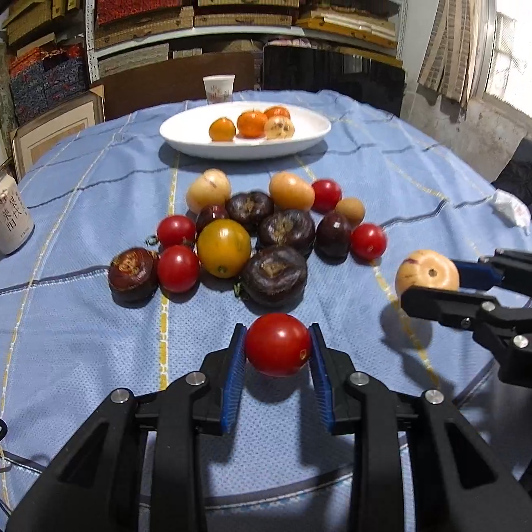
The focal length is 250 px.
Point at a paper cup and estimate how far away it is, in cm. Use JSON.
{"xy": [219, 88], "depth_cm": 43.6}
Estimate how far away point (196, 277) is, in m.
0.16
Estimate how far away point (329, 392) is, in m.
0.07
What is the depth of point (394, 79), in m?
1.17
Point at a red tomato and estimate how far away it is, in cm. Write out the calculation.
Position in the image: (278, 348)
Edge pixels: (244, 344), (311, 344)
Span in the image = 311 - 244 = 67 px
True span ≈ 2.9 cm
Depth = focal length * true span / span in the image = 250 * 2.9 / 67 = 10.8 cm
